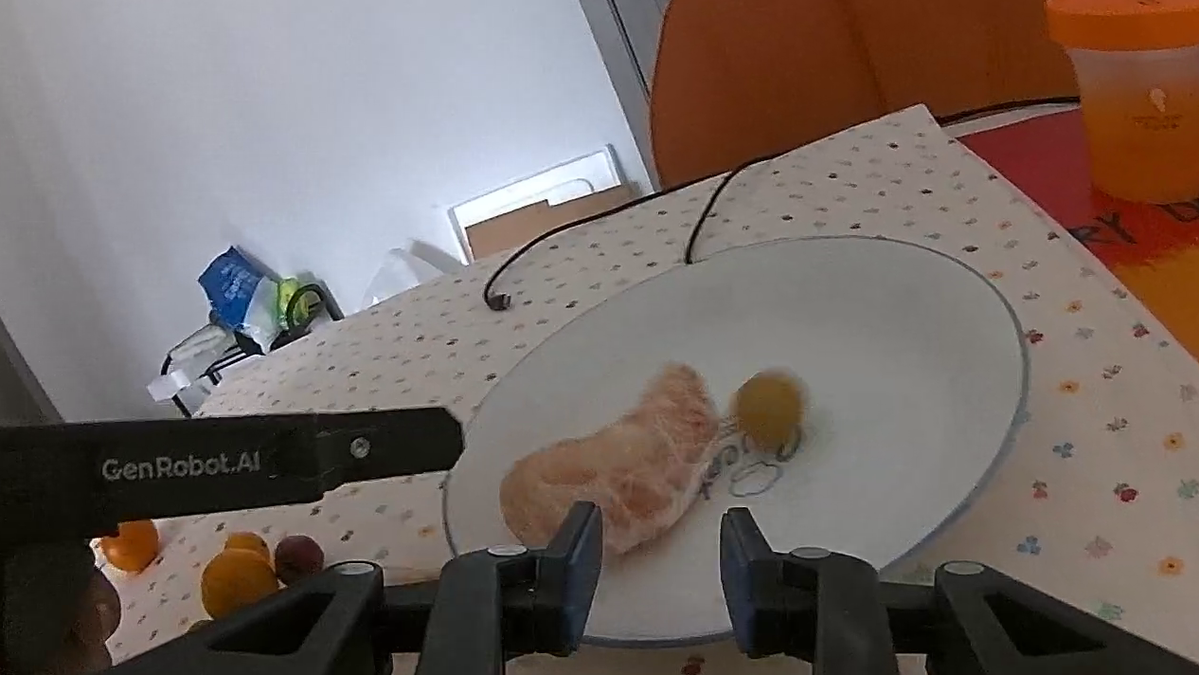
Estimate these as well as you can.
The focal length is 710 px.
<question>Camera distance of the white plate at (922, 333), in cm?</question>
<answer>Approximately 25.0 centimetres.</answer>
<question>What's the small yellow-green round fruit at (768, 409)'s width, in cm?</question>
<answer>Approximately 2.7 centimetres.</answer>
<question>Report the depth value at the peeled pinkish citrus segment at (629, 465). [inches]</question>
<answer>Approximately 9.3 inches.</answer>
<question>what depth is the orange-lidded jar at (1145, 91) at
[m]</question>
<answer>Approximately 0.270 metres.</answer>
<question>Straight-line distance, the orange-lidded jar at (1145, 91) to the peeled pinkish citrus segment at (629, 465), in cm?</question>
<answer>Approximately 30.1 centimetres.</answer>
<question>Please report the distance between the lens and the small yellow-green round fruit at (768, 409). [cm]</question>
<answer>Approximately 24.7 centimetres.</answer>
